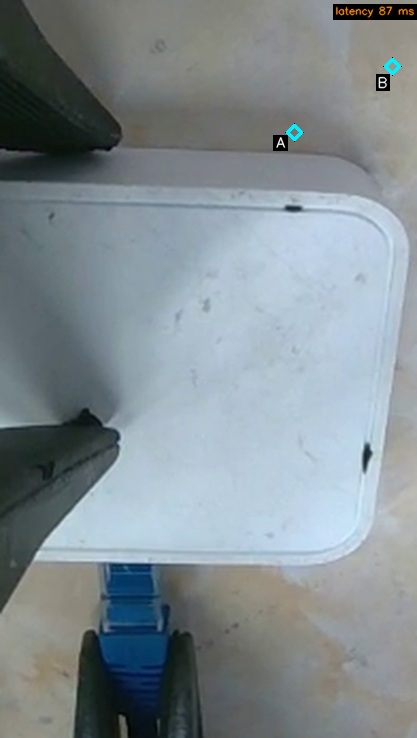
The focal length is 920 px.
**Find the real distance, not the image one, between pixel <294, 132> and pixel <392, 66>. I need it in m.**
Taking depth into account, pixel <294, 132> and pixel <392, 66> are 0.019 metres apart.

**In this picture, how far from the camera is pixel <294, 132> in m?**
The distance from the camera to pixel <294, 132> is 0.152 metres.

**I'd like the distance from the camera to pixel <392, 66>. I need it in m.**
Looking through the camera, pixel <392, 66> is about 0.148 metres away.

